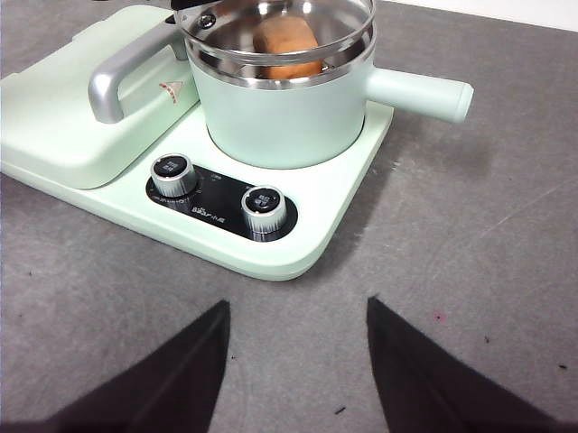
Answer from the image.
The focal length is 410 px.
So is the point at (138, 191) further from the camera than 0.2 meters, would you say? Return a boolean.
True
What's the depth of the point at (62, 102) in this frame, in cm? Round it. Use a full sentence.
The range from the camera to the point at (62, 102) is 37 centimeters.
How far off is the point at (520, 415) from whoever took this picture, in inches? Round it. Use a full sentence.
The depth of the point at (520, 415) is 3 inches.
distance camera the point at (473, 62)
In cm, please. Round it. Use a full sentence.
From the viewpoint of this photo, the point at (473, 62) is 55 centimeters away.
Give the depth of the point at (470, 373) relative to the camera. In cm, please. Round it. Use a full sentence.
The camera is separated from the point at (470, 373) by 8 centimeters.
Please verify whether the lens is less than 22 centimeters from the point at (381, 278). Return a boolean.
False
